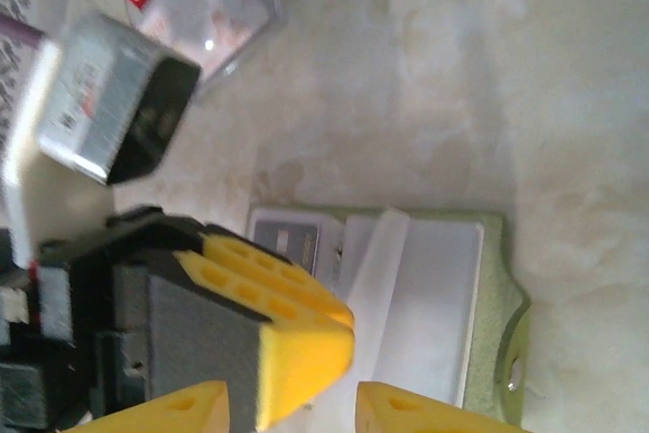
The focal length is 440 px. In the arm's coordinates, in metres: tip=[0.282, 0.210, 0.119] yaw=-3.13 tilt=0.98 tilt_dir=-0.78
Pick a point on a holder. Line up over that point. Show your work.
Holder: pixel (492, 333)
Going straight down, the gripper lands at: (489, 365)
Offset right in the image ≈ 0.001 m
Offset up in the image ≈ 0.012 m
Image right, in the arm's axes = (cos(yaw), sin(yaw)) = (cos(-3.13), sin(-3.13)) = (-1.000, -0.012)
Image up, in the arm's axes = (-sin(yaw), cos(yaw)) = (0.012, -1.000)
Move = offset right × image right + offset up × image up = 0.001 × (-1.000, -0.012) + 0.012 × (0.012, -1.000) = (-0.001, -0.012) m
Goal = tip + move = (0.282, 0.210) + (-0.001, -0.012) = (0.281, 0.198) m
Length of the move = √((-0.001)² + (-0.012)²) = 0.012 m
Lined up already (within 0.02 m)? 0.012 < 0.02, so yes
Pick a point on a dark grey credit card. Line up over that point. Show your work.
Dark grey credit card: pixel (288, 241)
Going straight down, the gripper lands at: (489, 365)
Offset right in the image ≈ -0.098 m
Offset up in the image ≈ 0.059 m
Image right, in the arm's axes = (cos(yaw), sin(yaw)) = (cos(-3.13), sin(-3.13)) = (-1.000, -0.012)
Image up, in the arm's axes = (-sin(yaw), cos(yaw)) = (0.012, -1.000)
Move = offset right × image right + offset up × image up = -0.098 × (-1.000, -0.012) + 0.059 × (0.012, -1.000) = (0.099, -0.058) m
Goal = tip + move = (0.282, 0.210) + (0.099, -0.058) = (0.381, 0.152) m
Length of the move = √(0.099² + (-0.058)²) = 0.115 m
Lined up already (within 0.02 m)? 0.115 ≥ 0.02, so no
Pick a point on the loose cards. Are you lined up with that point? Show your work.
Loose cards: pixel (195, 8)
Going straight down, the gripper lands at: (489, 365)
Offset right in the image ≈ -0.151 m
Offset up in the image ≈ 0.214 m
Image right, in the arm's axes = (cos(yaw), sin(yaw)) = (cos(-3.13), sin(-3.13)) = (-1.000, -0.012)
Image up, in the arm's axes = (-sin(yaw), cos(yaw)) = (0.012, -1.000)
Move = offset right × image right + offset up × image up = -0.151 × (-1.000, -0.012) + 0.214 × (0.012, -1.000) = (0.154, -0.212) m
Goal = tip + move = (0.282, 0.210) + (0.154, -0.212) = (0.436, -0.002) m
Length of the move = √(0.154² + (-0.212)²) = 0.262 m
Lined up (within 0.02 m)? 0.262 ≥ 0.02, so no
